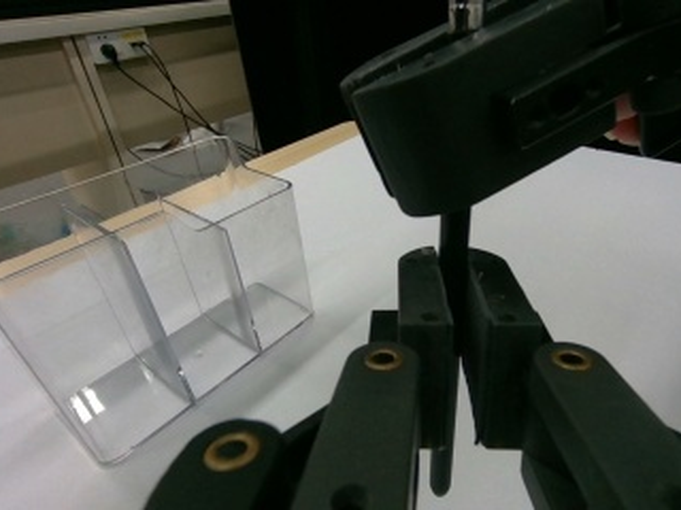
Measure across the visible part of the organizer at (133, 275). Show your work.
Physical size: about 12.8 cm
Edge pixels: (22, 354), (271, 177)
Size in the image = sqrt((271 - 22)^2 + (354 - 177)^2) = 305 px
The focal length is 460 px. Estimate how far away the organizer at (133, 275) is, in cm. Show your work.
Depth = focal length * physical size / size in the image = 460 * 12.8 / 305 = 19.3 cm
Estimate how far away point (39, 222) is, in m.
0.197
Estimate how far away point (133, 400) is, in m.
0.198
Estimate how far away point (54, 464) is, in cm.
20.1
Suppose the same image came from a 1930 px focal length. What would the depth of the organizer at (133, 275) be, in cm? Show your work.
Depth = focal length * physical size / size in the image = 1930 * 12.8 / 305 = 81.0 cm
